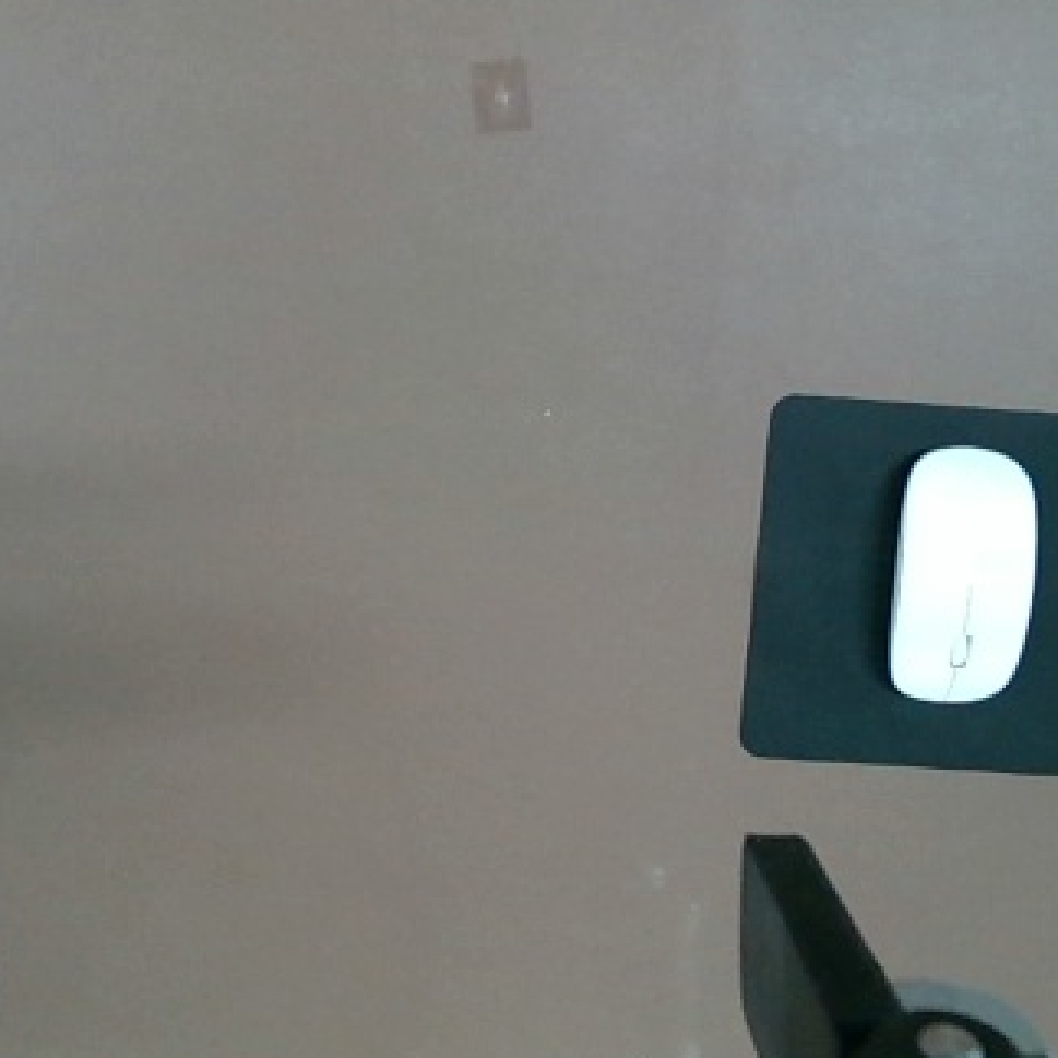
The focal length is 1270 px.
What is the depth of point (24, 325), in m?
0.543
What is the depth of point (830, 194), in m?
0.544
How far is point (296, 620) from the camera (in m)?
0.557
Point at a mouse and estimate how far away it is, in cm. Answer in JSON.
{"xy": [971, 509], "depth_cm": 53.9}
